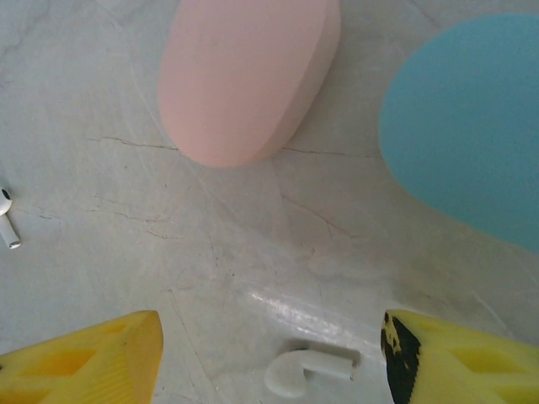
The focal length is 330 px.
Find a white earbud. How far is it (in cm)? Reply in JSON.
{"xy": [285, 379], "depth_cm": 12.2}
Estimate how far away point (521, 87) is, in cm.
6.2
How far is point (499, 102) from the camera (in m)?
0.063
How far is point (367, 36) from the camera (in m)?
0.092
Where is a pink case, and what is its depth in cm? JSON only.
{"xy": [246, 65], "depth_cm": 8.2}
